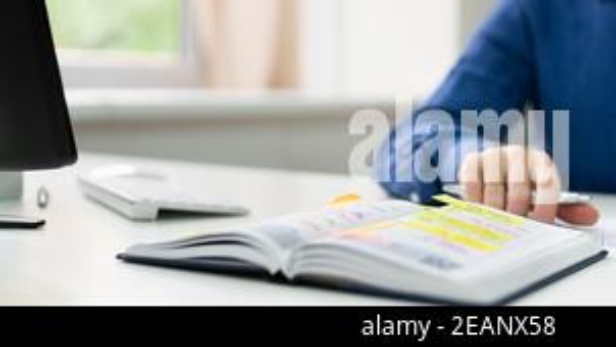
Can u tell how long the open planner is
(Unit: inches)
The object referred to as the open planner is roughly 12.4 in long.
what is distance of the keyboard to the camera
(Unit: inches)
The keyboard sits 54.5 in from the camera.
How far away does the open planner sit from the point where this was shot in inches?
By my estimate, the open planner is 39.1 in from the camera.
